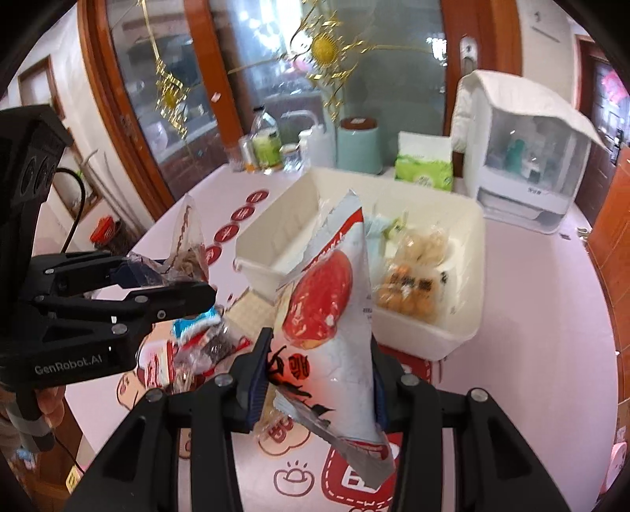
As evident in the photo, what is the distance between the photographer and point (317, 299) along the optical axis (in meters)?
0.080

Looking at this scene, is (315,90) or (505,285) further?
(315,90)

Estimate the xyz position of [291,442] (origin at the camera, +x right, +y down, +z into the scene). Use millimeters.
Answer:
(-27, 189, 215)

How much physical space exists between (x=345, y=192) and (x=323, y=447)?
396 millimetres

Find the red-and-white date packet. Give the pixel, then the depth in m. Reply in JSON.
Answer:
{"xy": [335, 307], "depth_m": 0.073}

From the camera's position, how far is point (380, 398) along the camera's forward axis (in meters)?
0.065

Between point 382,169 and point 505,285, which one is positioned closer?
point 505,285

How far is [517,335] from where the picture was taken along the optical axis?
24.0cm

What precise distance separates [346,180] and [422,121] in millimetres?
308

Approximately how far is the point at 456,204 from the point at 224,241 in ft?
1.402

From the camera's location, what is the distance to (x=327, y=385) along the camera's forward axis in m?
0.069

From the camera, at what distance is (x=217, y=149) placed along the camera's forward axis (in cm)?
112.4

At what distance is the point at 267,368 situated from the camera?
0.276ft

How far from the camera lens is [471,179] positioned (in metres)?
0.383

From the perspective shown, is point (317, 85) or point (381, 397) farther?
point (317, 85)

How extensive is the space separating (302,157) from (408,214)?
34.3cm

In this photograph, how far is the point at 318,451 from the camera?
0.206 metres

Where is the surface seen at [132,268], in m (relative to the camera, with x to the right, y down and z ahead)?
(-0.119, -0.002, 0.122)
